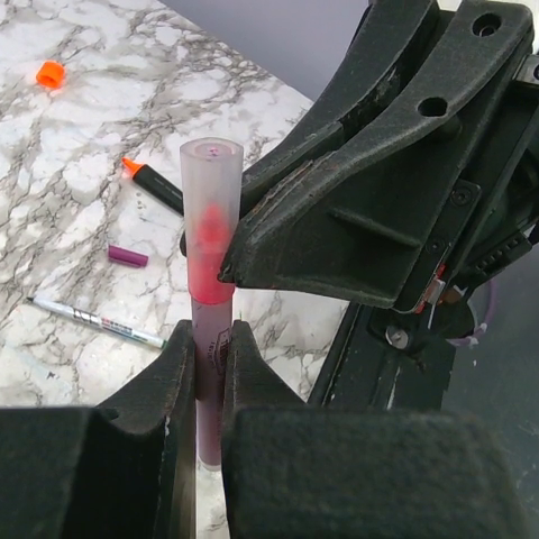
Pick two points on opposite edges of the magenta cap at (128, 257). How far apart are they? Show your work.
Real span ≈ 4.0 cm
Endpoints: (108, 251), (146, 263)
Apparent span = √((146 - 108)² + (263 - 251)²) = 40 px
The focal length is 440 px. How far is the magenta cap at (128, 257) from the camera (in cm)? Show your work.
Distance = focal length · real span / apparent span = 440 · 4.0 / 40 = 44.0 cm
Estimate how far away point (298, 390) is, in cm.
44.3
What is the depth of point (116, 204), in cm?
48.6
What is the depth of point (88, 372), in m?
0.383
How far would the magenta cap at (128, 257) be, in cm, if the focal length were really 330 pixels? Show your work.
Distance = focal length · real span / apparent span = 330 · 4.0 / 40 = 33.0 cm
